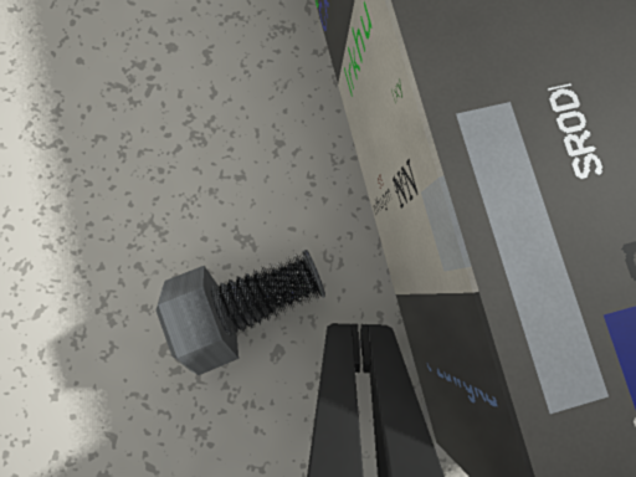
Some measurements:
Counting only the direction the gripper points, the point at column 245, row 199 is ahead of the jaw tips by 3.6 centimetres.
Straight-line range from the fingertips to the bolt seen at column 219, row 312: 3.9 centimetres.
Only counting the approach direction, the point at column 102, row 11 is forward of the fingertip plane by 7.6 centimetres.
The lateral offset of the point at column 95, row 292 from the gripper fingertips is 8.3 centimetres left.
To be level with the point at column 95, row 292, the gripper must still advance 1.3 centimetres.
